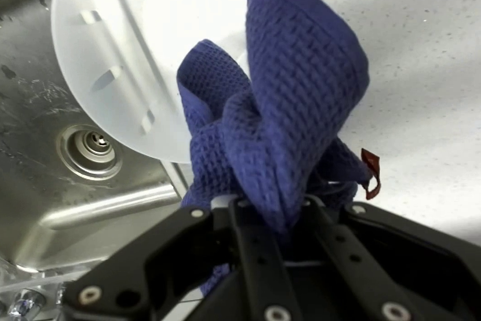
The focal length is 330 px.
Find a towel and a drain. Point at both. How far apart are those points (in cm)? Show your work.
Towel: at (271, 156), depth: about 11.9 cm
Drain: at (89, 155), depth: about 57.6 cm
Difference in the image plane: about 21.0 cm
Depth difference = 57.6 - 11.9 = 45.7 cm
Total distance = sqrt(difference in the image plane^2 + depth difference^2) = sqrt(21.0^2 + 45.7^2) = 50.3 cm
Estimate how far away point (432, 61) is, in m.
0.309
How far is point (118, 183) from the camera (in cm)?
58.9
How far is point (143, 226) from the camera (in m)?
0.554
